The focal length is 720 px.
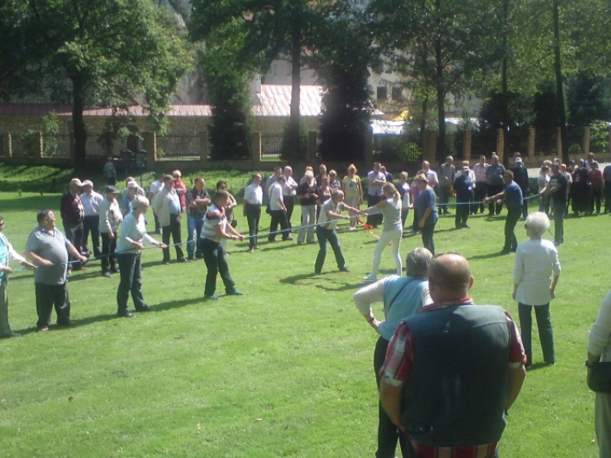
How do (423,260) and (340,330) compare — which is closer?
(423,260)

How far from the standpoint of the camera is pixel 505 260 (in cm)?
1535

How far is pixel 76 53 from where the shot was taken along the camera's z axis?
35229mm

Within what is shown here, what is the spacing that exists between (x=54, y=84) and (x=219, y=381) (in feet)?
112

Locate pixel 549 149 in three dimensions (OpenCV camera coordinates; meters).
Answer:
(14.69, -4.77, 43.59)

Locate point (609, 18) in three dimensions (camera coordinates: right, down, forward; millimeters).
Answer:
(14702, -10171, 34962)

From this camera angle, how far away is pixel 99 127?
55.8m

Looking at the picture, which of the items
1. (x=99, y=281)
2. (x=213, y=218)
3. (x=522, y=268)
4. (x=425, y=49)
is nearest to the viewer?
(x=522, y=268)

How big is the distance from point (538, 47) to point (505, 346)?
3642cm

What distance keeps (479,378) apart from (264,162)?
37345 mm

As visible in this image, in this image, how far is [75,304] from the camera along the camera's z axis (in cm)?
1248

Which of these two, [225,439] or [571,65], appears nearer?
[225,439]

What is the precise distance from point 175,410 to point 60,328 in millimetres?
4340

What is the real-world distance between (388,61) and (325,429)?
102 feet

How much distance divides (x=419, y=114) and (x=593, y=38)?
508 inches

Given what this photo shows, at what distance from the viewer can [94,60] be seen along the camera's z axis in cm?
3654

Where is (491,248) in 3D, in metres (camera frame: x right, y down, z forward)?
(4.42, 0.46, 17.19)

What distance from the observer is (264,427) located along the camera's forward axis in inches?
264

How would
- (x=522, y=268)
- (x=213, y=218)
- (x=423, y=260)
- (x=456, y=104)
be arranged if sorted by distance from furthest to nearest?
(x=456, y=104), (x=213, y=218), (x=522, y=268), (x=423, y=260)

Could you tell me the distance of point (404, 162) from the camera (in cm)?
3896

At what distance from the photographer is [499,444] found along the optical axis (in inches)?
249

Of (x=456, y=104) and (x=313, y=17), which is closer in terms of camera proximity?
(x=313, y=17)

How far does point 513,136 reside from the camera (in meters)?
41.4
